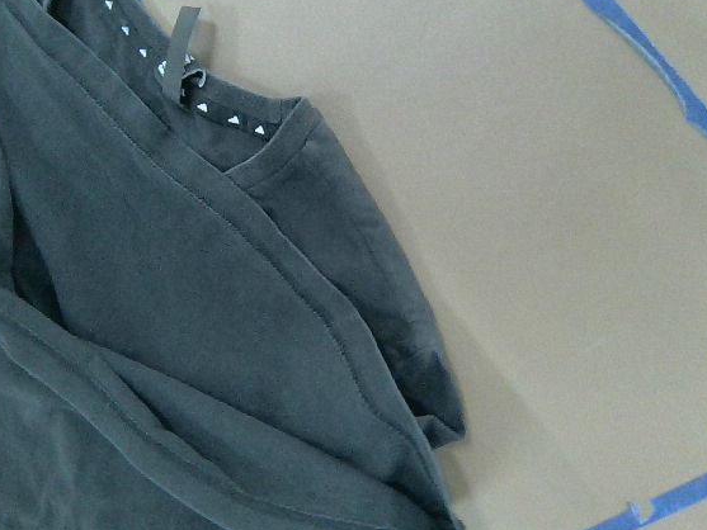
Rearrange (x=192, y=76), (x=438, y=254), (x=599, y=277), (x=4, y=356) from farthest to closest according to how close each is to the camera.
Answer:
1. (x=4, y=356)
2. (x=192, y=76)
3. (x=438, y=254)
4. (x=599, y=277)

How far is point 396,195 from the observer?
0.311 meters

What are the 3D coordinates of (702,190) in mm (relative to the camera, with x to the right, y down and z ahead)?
(154, -33, 262)

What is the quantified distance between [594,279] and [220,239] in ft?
0.649

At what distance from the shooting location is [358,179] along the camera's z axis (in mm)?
312

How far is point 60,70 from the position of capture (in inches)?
13.62

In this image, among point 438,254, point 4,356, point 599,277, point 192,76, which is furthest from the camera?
point 4,356

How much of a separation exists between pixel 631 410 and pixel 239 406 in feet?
0.660

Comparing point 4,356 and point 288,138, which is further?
point 4,356

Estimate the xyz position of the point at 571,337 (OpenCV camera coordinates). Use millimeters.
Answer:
(106, 36, 291)

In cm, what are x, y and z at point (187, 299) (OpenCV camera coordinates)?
(-9.8, 2.0, 34.2)

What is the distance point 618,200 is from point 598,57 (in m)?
0.066

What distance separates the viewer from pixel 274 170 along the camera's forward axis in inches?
12.73

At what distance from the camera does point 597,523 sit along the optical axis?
0.982 ft

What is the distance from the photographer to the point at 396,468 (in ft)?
0.977

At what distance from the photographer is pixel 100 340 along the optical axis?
356 millimetres

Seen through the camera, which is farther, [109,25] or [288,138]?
[109,25]

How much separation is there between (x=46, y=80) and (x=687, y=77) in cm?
34.7

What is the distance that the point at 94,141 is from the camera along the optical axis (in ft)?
1.134

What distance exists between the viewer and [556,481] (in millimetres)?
303

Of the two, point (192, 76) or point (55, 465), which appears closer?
point (192, 76)

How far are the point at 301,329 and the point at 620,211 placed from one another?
0.170 meters

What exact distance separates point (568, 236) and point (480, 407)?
0.326ft
